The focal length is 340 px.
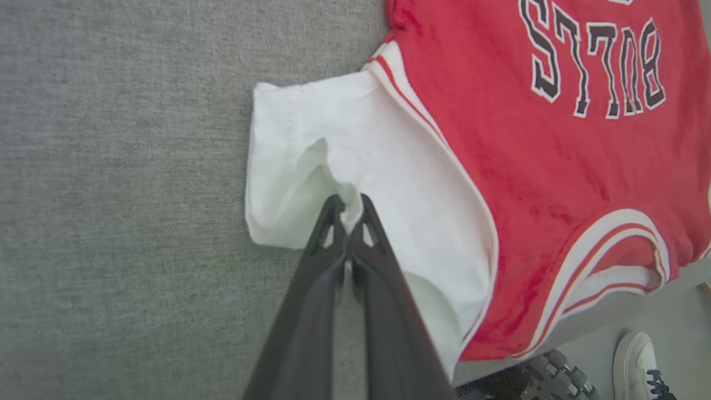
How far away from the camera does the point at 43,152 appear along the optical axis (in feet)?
0.310

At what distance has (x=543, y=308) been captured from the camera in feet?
0.608

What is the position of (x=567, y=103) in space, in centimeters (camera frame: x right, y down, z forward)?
(12.1, -5.6, 19.2)

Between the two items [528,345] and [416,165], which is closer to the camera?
[416,165]

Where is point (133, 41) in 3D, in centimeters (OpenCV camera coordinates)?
(-7.4, -5.3, 10.3)

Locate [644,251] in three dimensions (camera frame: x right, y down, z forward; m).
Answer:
(0.195, 0.035, 0.231)

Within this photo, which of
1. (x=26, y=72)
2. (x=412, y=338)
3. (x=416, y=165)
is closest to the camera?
(x=412, y=338)

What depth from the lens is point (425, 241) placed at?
0.137 meters

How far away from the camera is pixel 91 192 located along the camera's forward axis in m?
0.101

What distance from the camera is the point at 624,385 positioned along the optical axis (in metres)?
0.678

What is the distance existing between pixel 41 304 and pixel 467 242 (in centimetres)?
15.5

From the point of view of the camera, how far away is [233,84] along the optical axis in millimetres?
117

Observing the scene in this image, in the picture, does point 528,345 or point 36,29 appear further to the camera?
point 528,345

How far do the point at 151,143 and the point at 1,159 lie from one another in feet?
0.139

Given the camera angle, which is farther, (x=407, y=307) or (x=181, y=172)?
(x=181, y=172)

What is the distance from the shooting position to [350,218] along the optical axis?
90mm

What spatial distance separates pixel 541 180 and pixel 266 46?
0.509ft

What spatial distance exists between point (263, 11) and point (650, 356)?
0.943 meters

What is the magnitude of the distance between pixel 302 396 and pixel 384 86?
0.111 metres

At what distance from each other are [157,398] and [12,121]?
0.344ft

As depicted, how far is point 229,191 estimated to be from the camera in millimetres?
120

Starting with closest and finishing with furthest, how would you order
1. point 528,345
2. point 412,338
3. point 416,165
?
1. point 412,338
2. point 416,165
3. point 528,345

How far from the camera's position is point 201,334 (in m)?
0.121
